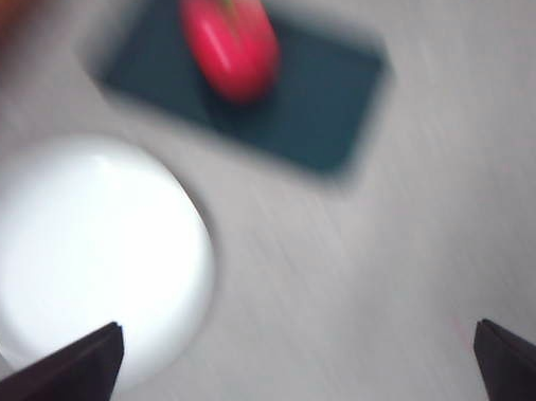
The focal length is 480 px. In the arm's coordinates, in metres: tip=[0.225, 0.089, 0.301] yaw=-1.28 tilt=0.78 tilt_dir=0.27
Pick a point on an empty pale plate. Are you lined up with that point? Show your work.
Empty pale plate: at (90, 256)
Going straight down, the gripper lands at: (289, 397)
Gap right in the picture ≈ -0.168 m
Gap up in the picture ≈ 0.109 m
Picture right, in the arm's axes = (cos(yaw), sin(yaw)) = (cos(-1.28), sin(-1.28)) = (0.287, -0.958)
Picture up, in the arm's axes = (-sin(yaw), cos(yaw)) = (0.958, 0.287)
Move = gap right × picture right + gap up × picture up = -0.168 × (0.287, -0.958) + 0.109 × (0.958, 0.287) = (0.056, 0.192) m
Target = tip + move = (0.225, 0.089) + (0.056, 0.192) = (0.281, 0.281) m
Distance to move = √(0.056² + 0.192²) = 0.200 m
Lined up (within 0.02 m)? 0.200 ≥ 0.02, so no
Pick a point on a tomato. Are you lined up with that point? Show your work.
Tomato: at (232, 35)
Going straight down, the gripper lands at: (289, 397)
Gap right in the picture ≈ -0.054 m
Gap up in the picture ≈ 0.282 m
Picture right, in the arm's axes = (cos(yaw), sin(yaw)) = (cos(-1.28), sin(-1.28)) = (0.287, -0.958)
Picture up, in the arm's axes = (-sin(yaw), cos(yaw)) = (0.958, 0.287)
Move = gap right × picture right + gap up × picture up = -0.054 × (0.287, -0.958) + 0.282 × (0.958, 0.287) = (0.255, 0.133) m
Target = tip + move = (0.225, 0.089) + (0.255, 0.133) = (0.480, 0.222) m
Distance to move = √(0.255² + 0.133²) = 0.288 m
Lined up (within 0.02 m)? 0.288 ≥ 0.02, so no
